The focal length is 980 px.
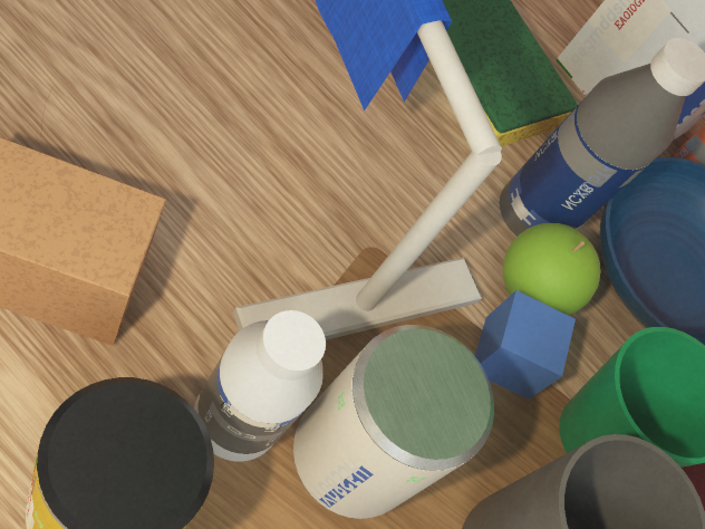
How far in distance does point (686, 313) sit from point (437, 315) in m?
0.191

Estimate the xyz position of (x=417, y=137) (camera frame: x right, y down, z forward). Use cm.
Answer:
(4.5, -8.8, 68.7)

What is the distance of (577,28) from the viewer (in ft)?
2.601

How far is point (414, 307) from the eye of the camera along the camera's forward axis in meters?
0.609

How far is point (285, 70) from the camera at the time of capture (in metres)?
0.674

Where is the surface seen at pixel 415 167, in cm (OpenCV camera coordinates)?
(4.3, -6.6, 67.4)

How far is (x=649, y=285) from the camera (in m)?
0.692

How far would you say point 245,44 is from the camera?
26.51 inches

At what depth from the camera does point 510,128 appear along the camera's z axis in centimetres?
68.1

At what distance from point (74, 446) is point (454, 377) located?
0.183 m

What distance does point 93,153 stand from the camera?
0.596m

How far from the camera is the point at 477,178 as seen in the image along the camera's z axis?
0.466 meters

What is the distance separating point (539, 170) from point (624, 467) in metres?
0.205

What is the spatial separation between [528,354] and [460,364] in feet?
0.368

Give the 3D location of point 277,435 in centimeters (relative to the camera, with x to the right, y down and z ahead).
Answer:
(-3.9, 8.9, 51.0)

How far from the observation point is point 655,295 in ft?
2.262

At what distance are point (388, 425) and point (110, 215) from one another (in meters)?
0.180
